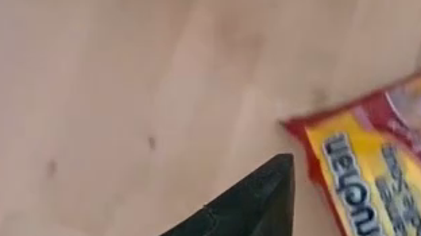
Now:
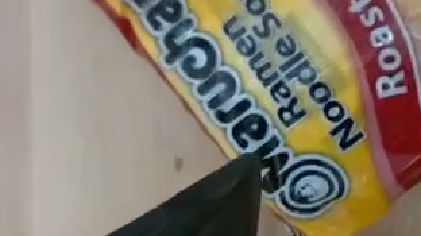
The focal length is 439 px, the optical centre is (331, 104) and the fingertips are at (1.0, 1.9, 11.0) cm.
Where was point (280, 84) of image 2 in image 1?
[400, 223]
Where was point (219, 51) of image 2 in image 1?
[369, 194]
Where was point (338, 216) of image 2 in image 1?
out of view
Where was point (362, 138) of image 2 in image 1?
out of view
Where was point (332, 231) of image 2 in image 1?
out of view
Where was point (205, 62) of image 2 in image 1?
[359, 198]
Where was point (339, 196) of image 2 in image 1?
out of view
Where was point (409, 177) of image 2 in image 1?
out of view
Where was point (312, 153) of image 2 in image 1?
out of view
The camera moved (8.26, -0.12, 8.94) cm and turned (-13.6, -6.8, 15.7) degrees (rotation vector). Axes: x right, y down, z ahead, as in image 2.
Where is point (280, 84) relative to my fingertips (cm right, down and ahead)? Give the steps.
Match in image 1: (400, 223)
Lens distortion: small
Without the rotation = (400, 223) rotated by (13.6, 6.8, -15.7) degrees = (467, 89)
Parallax in x = 467 - 280 = 187 px
Pixels from centre = 467 - 331 = 136 px
Depth = (focal length * move right - pixels from centre * move ahead) / parallax = (439 * 8.26 - 136 * 8.94) / 187 = (3626.14 - 1215.84) / 187 = 2410.3 / 187 = 12.9 cm
Right of the camera = (x - centre x) * depth / focal length = (280 - 331) * 12.9 / 439 = -1.5 cm
Down from the camera = (y - centre y) * depth / focal length = (84 - 104) * 12.9 / 439 = -0.6 cm
Offset = (right, down, depth) - fingertips = (-1.5, -0.6, 12.9) - (1.0, 1.9, 11.0) = (-2.5, -2.5, 1.9) cm
Between the fingers? no
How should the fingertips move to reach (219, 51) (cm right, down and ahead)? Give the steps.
Match in image 1: (369, 194)
Lens distortion: small
Without the rotation = (369, 194) rotated by (13.6, 6.8, -15.7) degrees = (430, 70)
Parallax in x = 430 - 219 = 211 px
Pixels from centre = 430 - 331 = 99 px
Depth = (focal length * move right - pixels from centre * move ahead) / parallax = (439 * 8.26 - 99 * 8.94) / 211 = (3626.14 - 885.06) / 211 = 2741.08 / 211 = 13.0 cm
Right of the camera = (x - centre x) * depth / focal length = (219 - 331) * 13.0 / 439 = -3.3 cm
Down from the camera = (y - centre y) * depth / focal length = (51 - 104) * 13.0 / 439 = -1.6 cm
Offset = (right, down, depth) - fingertips = (-3.3, -1.6, 13.0) - (1.0, 1.9, 11.0) = (-4.3, -3.5, 2.0) cm
Between the fingers? no
